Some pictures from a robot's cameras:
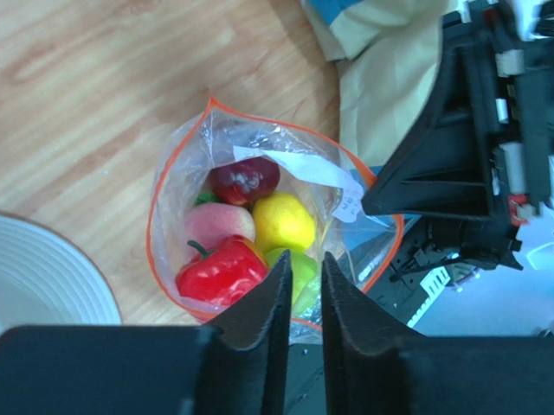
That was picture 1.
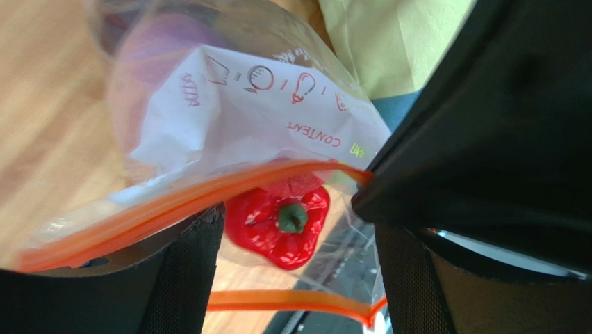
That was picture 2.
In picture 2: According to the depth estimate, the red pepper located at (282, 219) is 14.8 cm from the camera.
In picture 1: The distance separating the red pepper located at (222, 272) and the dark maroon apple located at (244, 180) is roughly 9.3 cm.
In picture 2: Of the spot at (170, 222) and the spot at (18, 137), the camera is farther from the spot at (18, 137).
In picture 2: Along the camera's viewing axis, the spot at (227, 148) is 11.3 cm out.
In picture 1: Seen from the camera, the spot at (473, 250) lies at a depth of 44.2 cm.
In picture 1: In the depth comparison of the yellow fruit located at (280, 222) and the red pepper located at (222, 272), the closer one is the red pepper.
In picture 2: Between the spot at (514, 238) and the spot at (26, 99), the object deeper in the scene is the spot at (26, 99).
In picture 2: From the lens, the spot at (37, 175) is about 22.2 cm away.
